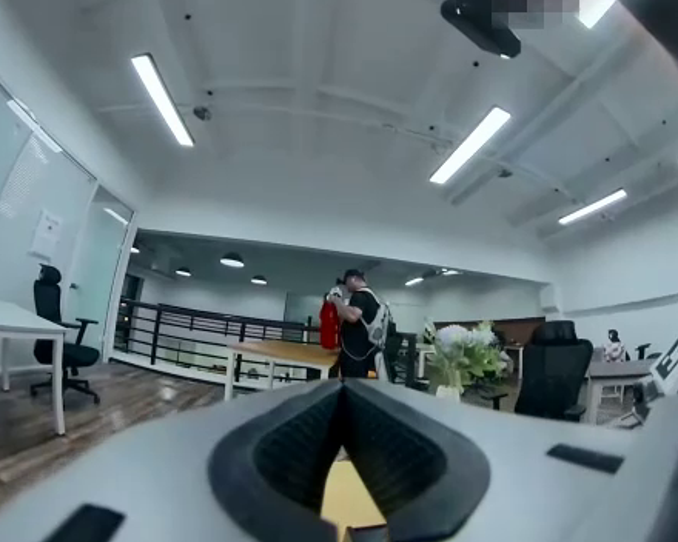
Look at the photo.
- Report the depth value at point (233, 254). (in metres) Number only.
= 4.51
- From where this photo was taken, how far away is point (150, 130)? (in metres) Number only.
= 2.57
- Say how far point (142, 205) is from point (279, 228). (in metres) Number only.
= 2.24
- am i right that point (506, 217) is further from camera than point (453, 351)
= Yes.
